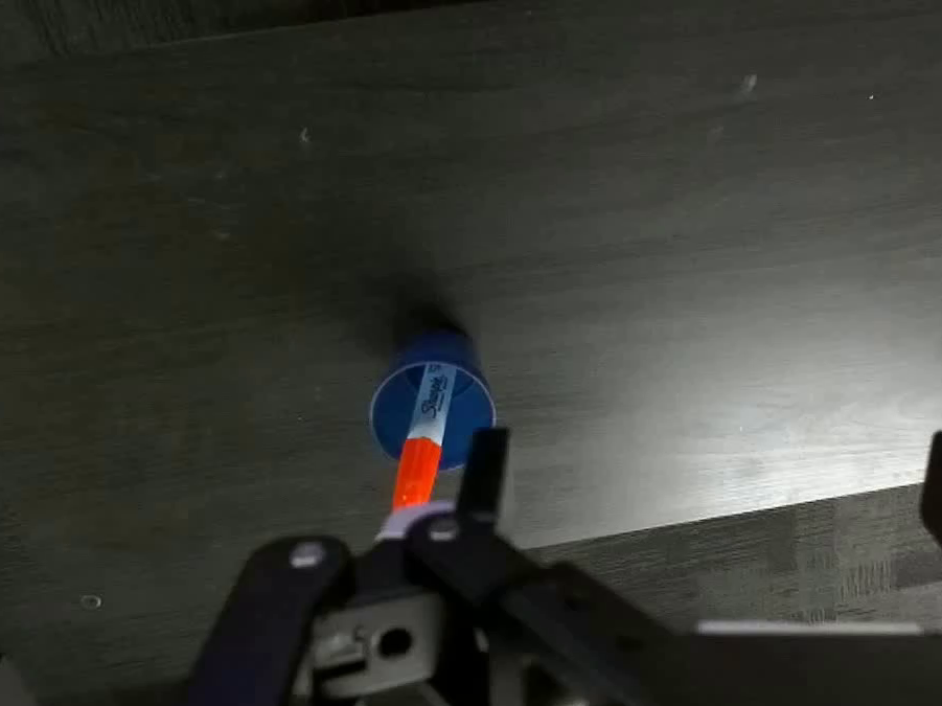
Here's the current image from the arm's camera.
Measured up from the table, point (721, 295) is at 0.0 cm.
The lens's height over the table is 50.3 cm.
